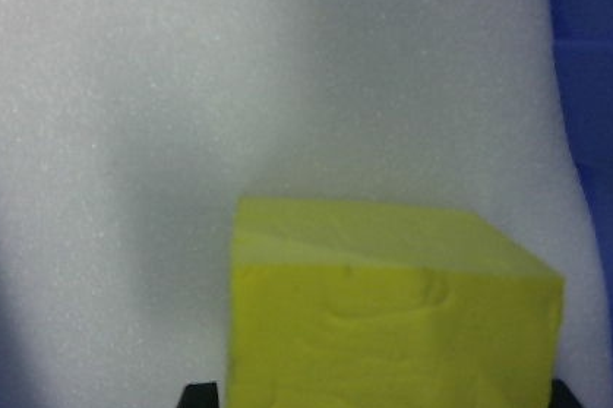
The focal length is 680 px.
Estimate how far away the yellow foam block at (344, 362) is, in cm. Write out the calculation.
Actual size ≈ 5.7 cm
Edges: (232, 357), (550, 373)
Size in pixels = √((550 − 232)² + (373 − 357)²) = 318 px
Distance = focal length × actual size / size in pixels = 680 × 5.7 / 318 = 12.2 cm
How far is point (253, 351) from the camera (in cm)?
11.8
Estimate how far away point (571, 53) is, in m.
0.167
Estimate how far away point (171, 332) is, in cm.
18.0
